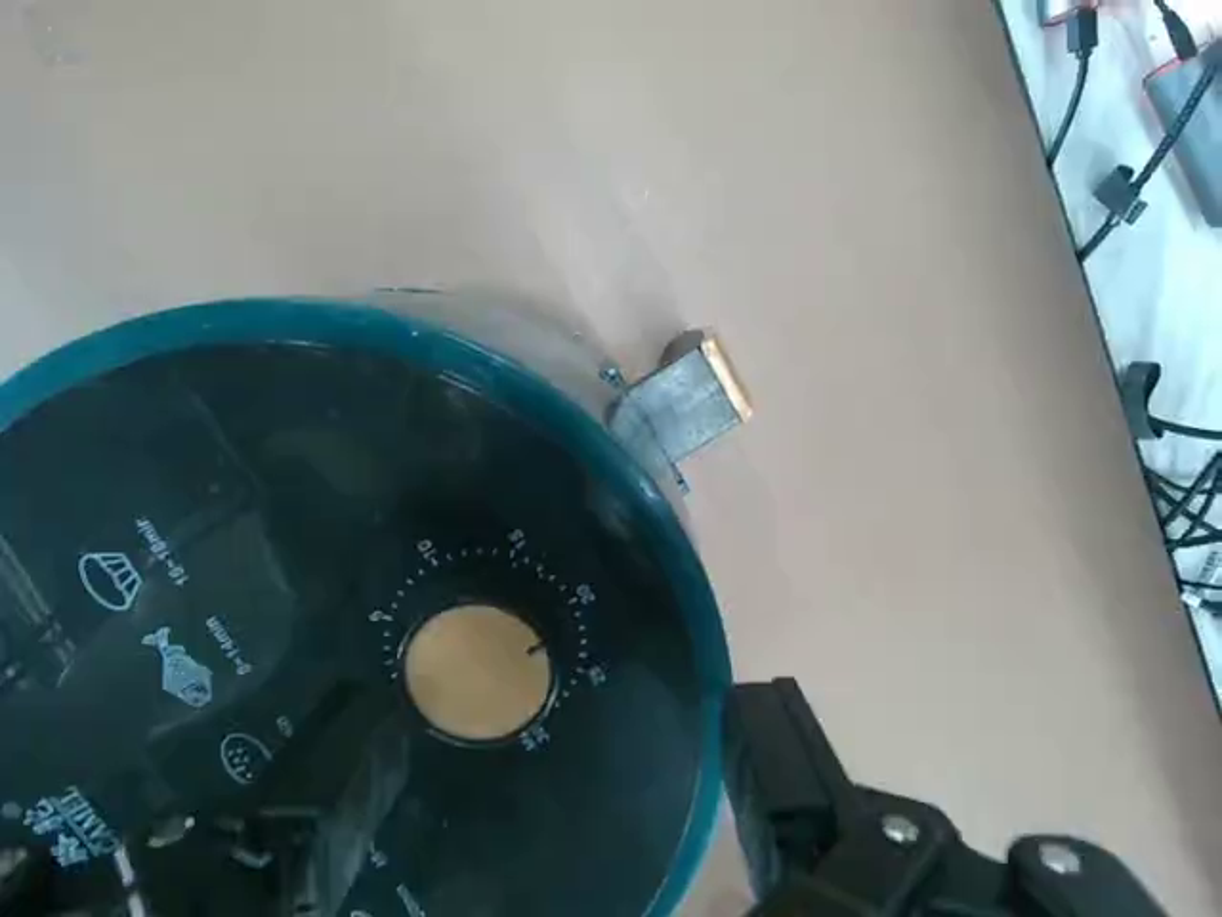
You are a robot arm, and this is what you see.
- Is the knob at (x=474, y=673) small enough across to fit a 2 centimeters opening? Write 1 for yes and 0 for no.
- 0
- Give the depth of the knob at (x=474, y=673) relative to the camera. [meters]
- 0.154 meters.
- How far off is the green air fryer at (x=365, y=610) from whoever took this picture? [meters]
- 0.170 meters.
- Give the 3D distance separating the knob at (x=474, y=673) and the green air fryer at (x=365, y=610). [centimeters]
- 3.4 centimeters.
